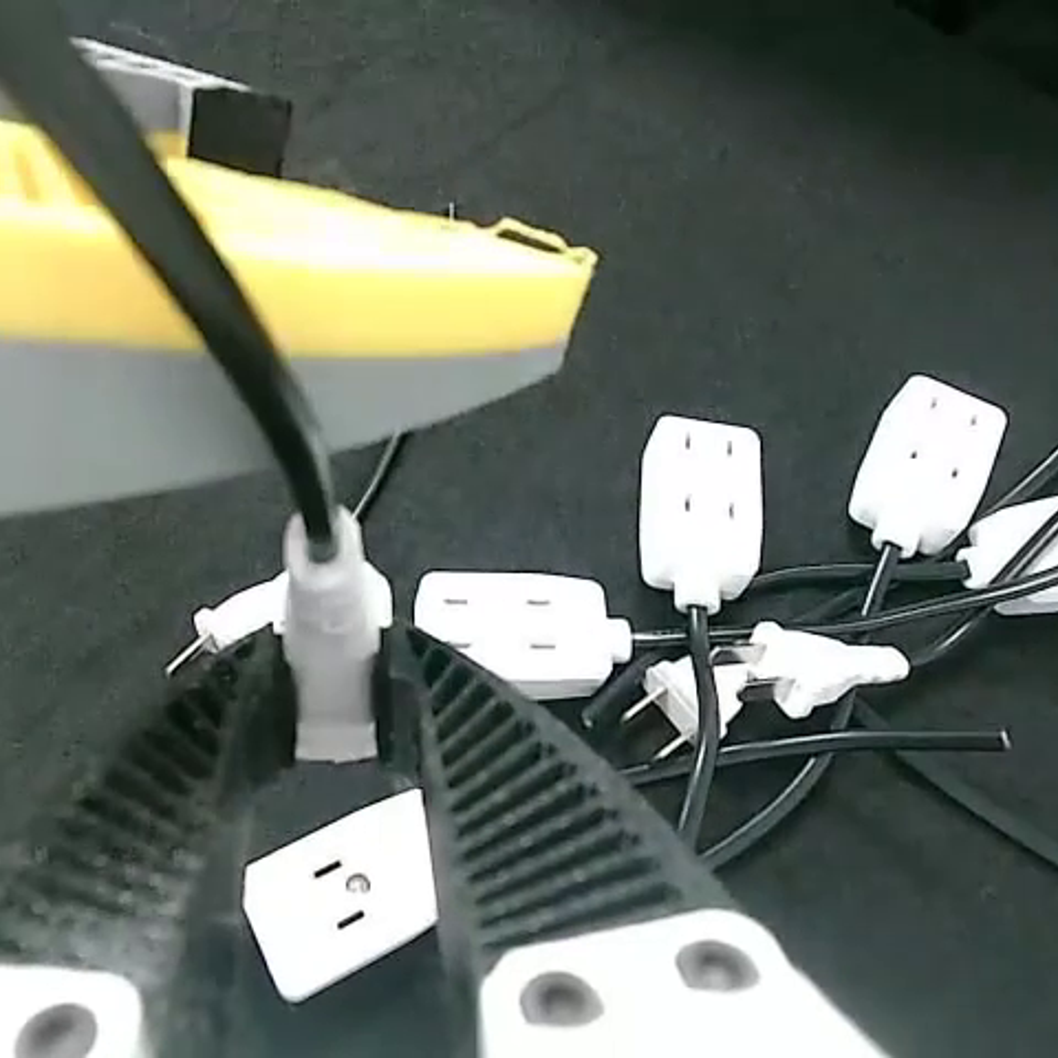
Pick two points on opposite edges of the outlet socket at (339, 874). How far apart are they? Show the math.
Real size ~ 3.0 cm
Edges: (317, 829), (381, 957)
Size in the image = sqrt((381 - 317)**2 + (957 - 829)**2) = 143 px
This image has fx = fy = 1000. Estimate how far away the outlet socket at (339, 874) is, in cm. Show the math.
Distance = focal length * real size / size in the image = 1000 * 3.0 / 143 = 21.0 cm
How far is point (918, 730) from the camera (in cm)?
26.0
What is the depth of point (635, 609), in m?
0.273
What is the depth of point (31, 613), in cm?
26.5
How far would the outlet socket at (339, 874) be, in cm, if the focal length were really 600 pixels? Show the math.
Distance = focal length * real size / size in the image = 600 * 3.0 / 143 = 12.6 cm
